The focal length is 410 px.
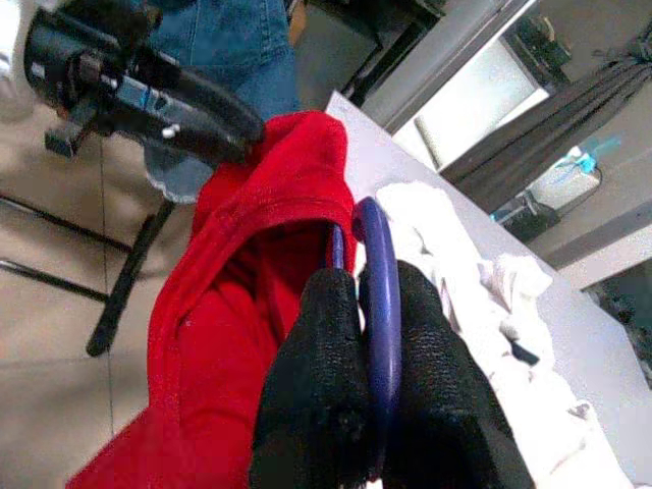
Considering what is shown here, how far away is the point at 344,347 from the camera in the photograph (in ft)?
0.207

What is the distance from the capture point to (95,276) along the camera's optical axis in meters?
0.947

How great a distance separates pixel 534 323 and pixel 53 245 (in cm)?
97.7

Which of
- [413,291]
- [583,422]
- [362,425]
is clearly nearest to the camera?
[362,425]

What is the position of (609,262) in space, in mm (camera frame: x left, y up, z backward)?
(-655, -48, -943)

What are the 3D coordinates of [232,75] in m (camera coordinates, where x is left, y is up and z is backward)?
(0.108, 0.195, -0.484)

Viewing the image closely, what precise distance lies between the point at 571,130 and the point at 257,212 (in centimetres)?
135.0

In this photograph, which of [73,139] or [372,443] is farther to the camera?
[73,139]

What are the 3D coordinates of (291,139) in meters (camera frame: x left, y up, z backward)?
(0.017, 0.053, -0.213)

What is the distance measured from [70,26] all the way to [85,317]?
2.729 ft

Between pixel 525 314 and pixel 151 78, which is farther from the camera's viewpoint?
pixel 525 314

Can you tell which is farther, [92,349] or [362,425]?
[92,349]

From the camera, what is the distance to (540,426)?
30.0 cm

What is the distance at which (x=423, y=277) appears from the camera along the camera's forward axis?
0.085 m

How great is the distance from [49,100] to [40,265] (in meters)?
0.844

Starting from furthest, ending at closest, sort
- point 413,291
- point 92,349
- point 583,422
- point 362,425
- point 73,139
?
1. point 92,349
2. point 583,422
3. point 73,139
4. point 413,291
5. point 362,425

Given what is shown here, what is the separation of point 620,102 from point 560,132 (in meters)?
0.163

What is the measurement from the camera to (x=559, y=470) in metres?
0.284

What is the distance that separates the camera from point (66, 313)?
0.869 metres

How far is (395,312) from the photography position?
0.067m

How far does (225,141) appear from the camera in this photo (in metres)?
0.224

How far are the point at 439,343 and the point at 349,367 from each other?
1.5cm

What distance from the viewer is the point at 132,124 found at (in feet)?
0.688
